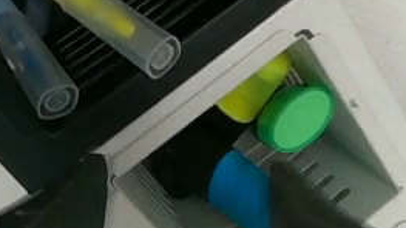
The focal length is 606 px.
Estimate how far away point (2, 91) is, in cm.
16.1
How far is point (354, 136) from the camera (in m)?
0.21
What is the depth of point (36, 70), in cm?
17.0
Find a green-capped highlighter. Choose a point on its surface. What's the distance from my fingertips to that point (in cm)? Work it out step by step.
Where the fingertips would meet: pixel (184, 169), depth ≈ 14.9 cm
Green-capped highlighter: pixel (295, 119), depth ≈ 19.9 cm
Ahead = object depth - fingertip depth = 19.9 - 14.9 = 5.0 cm
Right of the fingertips ≈ 3.5 cm
Down from the fingertips ≈ -1.1 cm
Distance = sqrt(ahead^2 + right^2 + down^2) = sqrt(5.0^2 + 3.5^2 + (-1.1)^2) = 6.2 cm
